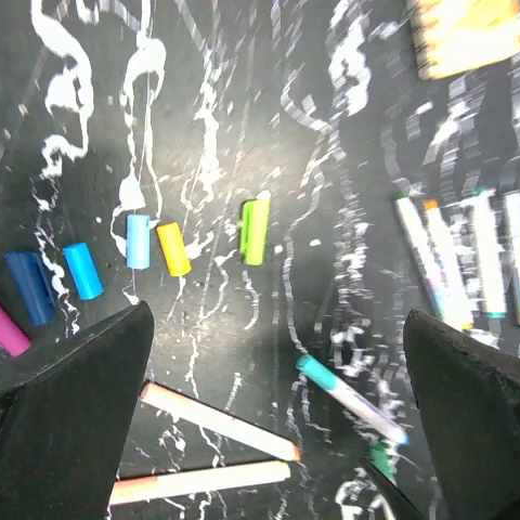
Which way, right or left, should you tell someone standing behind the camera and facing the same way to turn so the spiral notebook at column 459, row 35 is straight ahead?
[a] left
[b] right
b

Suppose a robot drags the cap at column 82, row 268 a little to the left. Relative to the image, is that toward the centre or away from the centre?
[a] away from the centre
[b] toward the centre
a

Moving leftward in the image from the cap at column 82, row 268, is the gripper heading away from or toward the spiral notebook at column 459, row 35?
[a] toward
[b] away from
b

